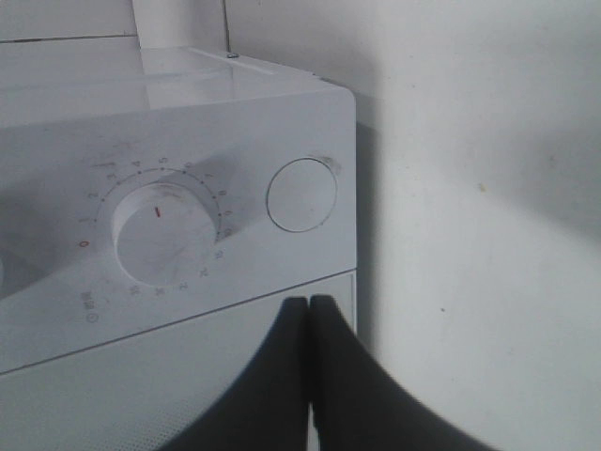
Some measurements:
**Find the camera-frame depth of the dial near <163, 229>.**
About 6.9 inches.

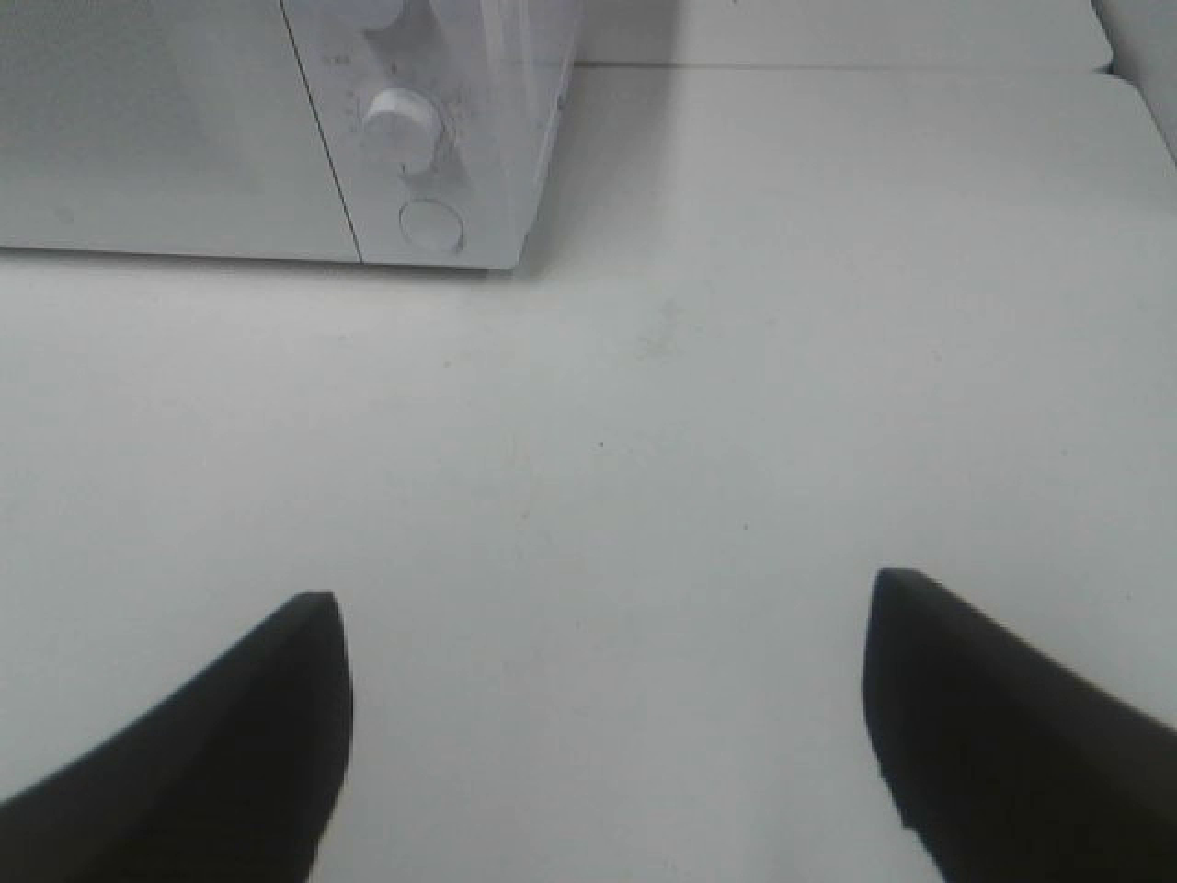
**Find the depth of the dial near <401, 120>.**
About 17.3 inches.

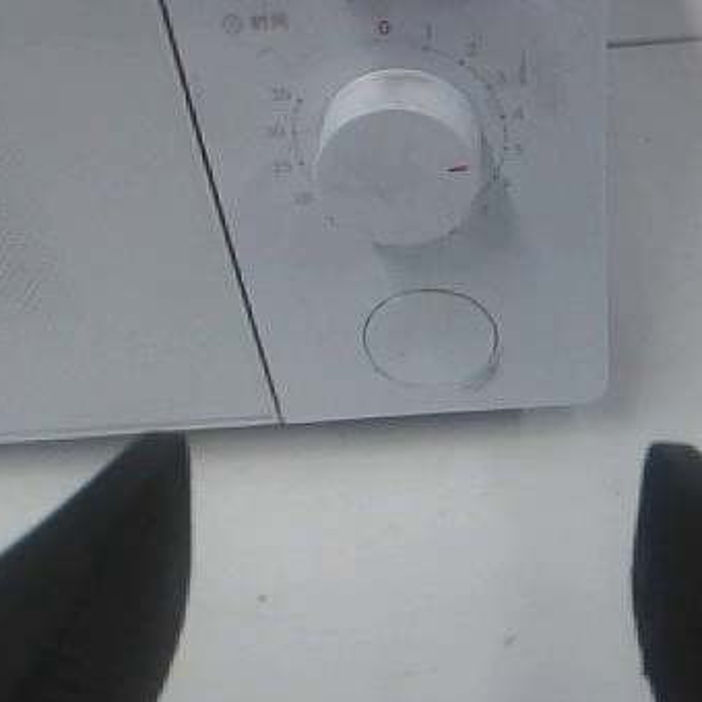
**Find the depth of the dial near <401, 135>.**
About 8.6 inches.

